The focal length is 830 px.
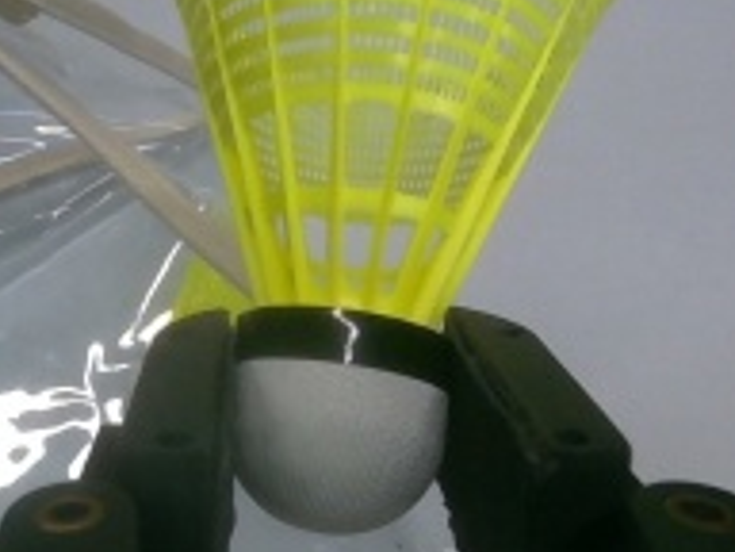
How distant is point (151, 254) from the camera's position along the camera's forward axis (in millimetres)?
356

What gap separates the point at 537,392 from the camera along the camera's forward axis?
0.087 metres

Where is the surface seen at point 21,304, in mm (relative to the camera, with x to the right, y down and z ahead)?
(-145, 12, 333)

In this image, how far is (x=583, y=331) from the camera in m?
0.409

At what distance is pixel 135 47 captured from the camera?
0.291 meters

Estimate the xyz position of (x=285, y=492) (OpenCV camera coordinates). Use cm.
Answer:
(-1.0, 2.5, 9.3)

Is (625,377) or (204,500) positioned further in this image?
(625,377)

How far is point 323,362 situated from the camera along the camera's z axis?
0.094 m

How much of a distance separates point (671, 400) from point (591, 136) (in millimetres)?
137

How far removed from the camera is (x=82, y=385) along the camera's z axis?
33.0 cm

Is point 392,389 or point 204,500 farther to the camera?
point 392,389

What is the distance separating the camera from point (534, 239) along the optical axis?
0.416 m

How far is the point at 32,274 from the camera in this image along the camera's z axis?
0.338m

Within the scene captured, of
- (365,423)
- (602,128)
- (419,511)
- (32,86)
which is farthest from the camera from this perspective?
(602,128)

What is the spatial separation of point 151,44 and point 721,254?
30.3cm

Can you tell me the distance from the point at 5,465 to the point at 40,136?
0.143 meters

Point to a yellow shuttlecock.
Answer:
(396, 82)
